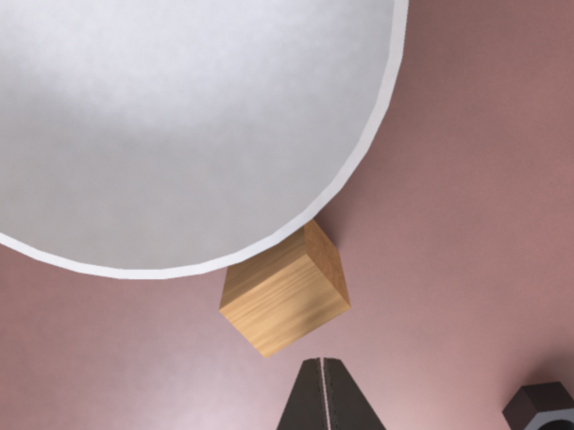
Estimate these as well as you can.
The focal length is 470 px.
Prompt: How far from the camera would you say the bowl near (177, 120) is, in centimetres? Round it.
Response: Depth: 14 centimetres.

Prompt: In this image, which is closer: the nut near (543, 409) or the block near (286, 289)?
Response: Closer: the block

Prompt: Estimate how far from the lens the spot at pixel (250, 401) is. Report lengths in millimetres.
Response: 189 millimetres, roughly.

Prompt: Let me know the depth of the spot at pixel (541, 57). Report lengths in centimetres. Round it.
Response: Maybe 13 centimetres.

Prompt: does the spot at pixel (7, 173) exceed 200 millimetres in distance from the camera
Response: no

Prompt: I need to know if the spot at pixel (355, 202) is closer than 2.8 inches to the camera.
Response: no

